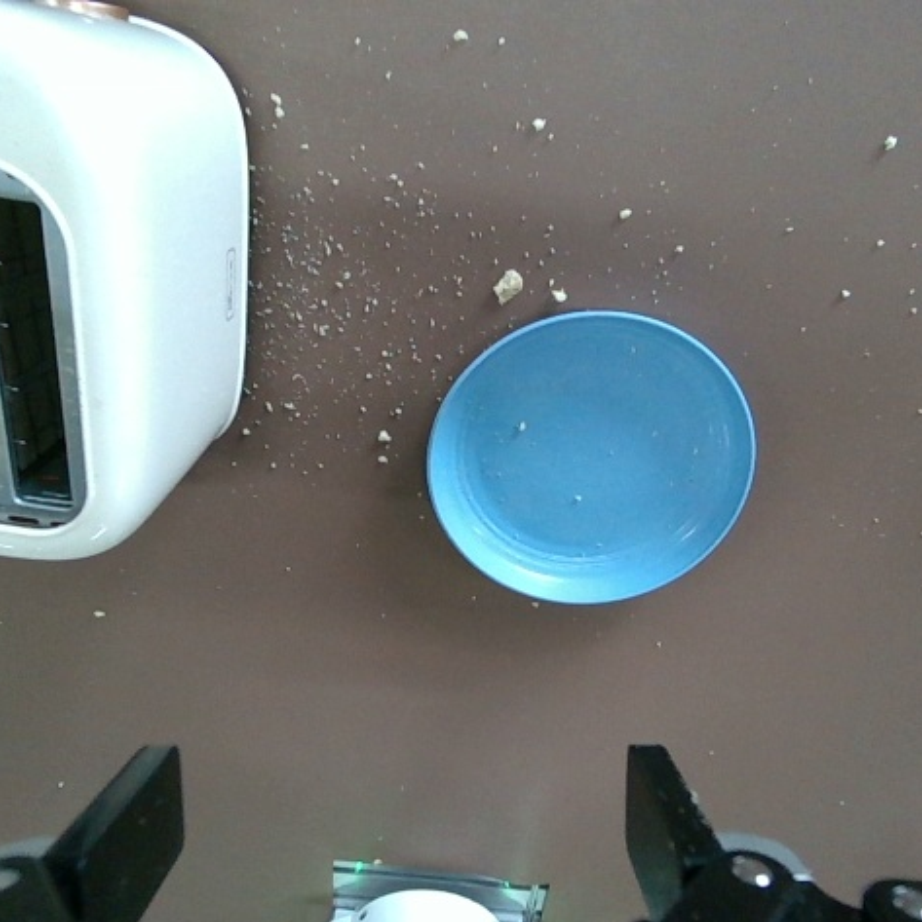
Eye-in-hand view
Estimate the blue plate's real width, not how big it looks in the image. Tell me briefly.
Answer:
About 19.6 cm across.
